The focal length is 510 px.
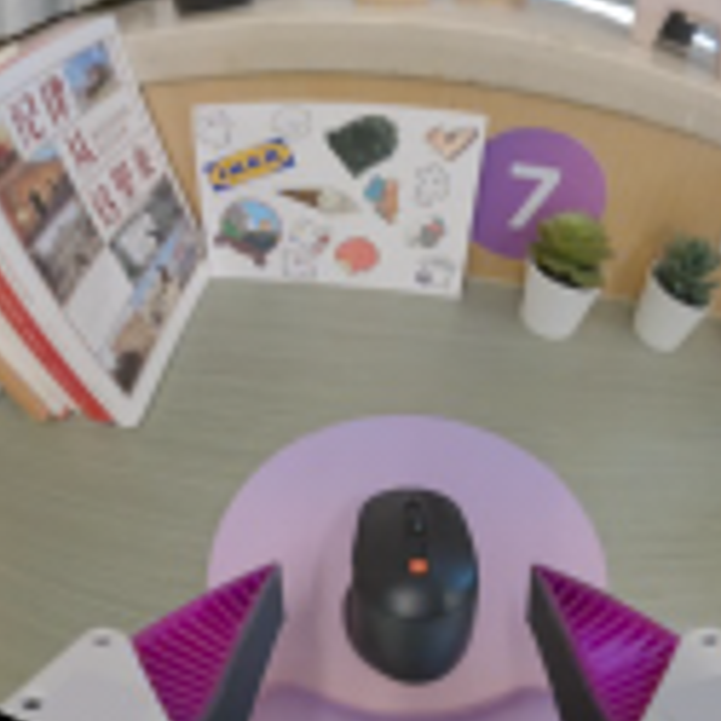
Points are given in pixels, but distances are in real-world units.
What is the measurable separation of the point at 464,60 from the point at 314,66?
0.325 ft

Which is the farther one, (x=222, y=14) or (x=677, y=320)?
(x=677, y=320)

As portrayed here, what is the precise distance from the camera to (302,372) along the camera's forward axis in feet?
1.179

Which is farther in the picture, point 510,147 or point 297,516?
point 510,147

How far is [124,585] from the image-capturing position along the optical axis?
0.841 feet

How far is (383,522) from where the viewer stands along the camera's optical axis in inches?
9.80

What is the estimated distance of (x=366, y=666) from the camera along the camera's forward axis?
228 millimetres

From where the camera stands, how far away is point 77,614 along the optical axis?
24.1 cm

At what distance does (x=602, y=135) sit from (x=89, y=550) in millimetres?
445

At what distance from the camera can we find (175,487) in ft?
0.985

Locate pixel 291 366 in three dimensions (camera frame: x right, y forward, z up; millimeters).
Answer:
(-50, 363, -4)

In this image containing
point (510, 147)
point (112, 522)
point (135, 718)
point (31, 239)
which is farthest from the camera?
point (510, 147)

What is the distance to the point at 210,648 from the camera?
4.14 inches

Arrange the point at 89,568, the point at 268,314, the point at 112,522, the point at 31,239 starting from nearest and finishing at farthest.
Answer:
the point at 31,239 < the point at 89,568 < the point at 112,522 < the point at 268,314

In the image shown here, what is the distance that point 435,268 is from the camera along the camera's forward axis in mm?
396

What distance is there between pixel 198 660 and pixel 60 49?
32.8 centimetres

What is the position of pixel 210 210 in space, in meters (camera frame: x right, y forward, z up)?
(-0.122, 0.383, 0.121)

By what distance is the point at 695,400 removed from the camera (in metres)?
0.344

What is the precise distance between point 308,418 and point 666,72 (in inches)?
13.78

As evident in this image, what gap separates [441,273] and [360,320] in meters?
0.075

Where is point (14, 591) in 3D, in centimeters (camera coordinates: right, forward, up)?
(-23.2, 24.3, -14.6)

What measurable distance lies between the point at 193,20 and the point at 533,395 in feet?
1.244

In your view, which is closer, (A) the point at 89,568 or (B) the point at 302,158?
(A) the point at 89,568
